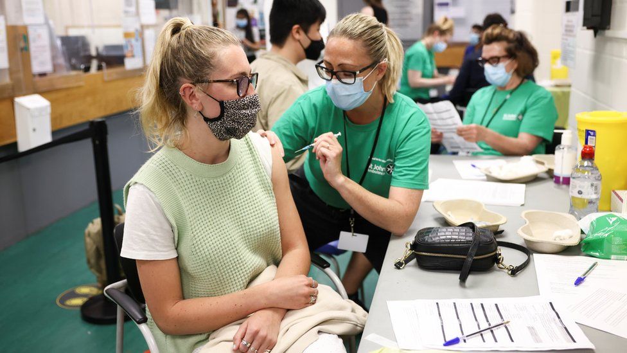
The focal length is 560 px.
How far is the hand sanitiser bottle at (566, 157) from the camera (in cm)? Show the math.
Edges: (567, 129), (563, 185)
Real span across the line of sight: about 21.5 cm
Span in pixels = sqrt((567 - 563)^2 + (185 - 129)^2) = 56 px
Depth = focal length * real span / span in pixels = 560 * 21.5 / 56 = 215.0 cm
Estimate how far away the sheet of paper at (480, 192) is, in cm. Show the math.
Edges: (426, 190), (525, 196)
Real span across the line of sight: about 38.1 cm
Span in pixels = sqrt((525 - 426)^2 + (196 - 190)^2) = 99 px
Depth = focal length * real span / span in pixels = 560 * 38.1 / 99 = 215.5 cm
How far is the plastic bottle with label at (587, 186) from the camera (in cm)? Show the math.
Edges: (586, 144), (580, 219)
Real span across the line of sight: about 23.6 cm
Span in pixels = sqrt((586 - 580)^2 + (219 - 144)^2) = 75 px
Depth = focal length * real span / span in pixels = 560 * 23.6 / 75 = 176.2 cm
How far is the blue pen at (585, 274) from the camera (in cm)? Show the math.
Edges: (574, 285), (598, 263)
Real span across the line of sight: about 8.0 cm
Span in pixels = sqrt((598 - 574)^2 + (285 - 263)^2) = 33 px
Depth = focal length * real span / span in pixels = 560 * 8.0 / 33 = 135.8 cm
